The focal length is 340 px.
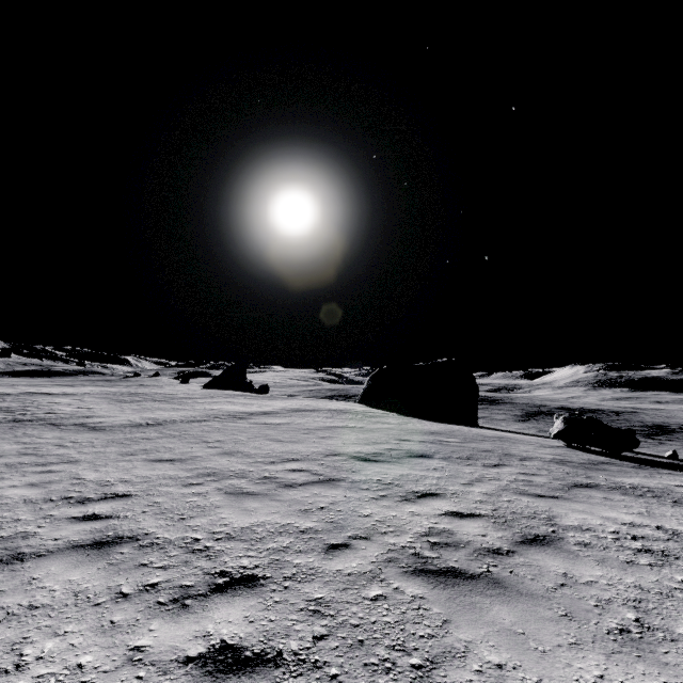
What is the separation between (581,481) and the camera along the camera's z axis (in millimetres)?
8086

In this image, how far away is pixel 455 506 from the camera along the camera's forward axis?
6.00 m

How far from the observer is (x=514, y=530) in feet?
16.5

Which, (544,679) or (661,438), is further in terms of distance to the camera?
(661,438)

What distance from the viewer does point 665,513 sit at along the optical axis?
6.05 m

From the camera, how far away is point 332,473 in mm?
8117

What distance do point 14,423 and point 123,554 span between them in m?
18.1

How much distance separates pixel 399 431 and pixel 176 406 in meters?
18.2

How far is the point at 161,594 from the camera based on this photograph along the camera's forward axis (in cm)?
338

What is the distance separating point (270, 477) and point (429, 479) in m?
3.60

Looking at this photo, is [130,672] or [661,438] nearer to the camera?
[130,672]

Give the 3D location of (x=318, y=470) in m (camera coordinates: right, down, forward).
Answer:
(-0.56, 3.16, 8.40)

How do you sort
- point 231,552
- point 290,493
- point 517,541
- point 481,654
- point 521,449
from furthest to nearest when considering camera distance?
point 521,449 → point 290,493 → point 517,541 → point 231,552 → point 481,654

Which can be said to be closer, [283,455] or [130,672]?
[130,672]

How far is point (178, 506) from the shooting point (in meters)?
5.85

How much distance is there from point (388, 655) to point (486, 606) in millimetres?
1196

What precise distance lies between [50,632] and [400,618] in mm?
2982

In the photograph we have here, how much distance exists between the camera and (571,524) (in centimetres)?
532

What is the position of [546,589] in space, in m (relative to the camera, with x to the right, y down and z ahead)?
(2.16, 2.60, 3.58)

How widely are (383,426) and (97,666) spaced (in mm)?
15014

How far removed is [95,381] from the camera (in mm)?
62562

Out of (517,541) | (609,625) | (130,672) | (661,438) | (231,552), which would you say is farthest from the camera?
(661,438)

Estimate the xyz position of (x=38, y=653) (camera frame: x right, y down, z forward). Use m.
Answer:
(-2.33, 2.41, 2.63)
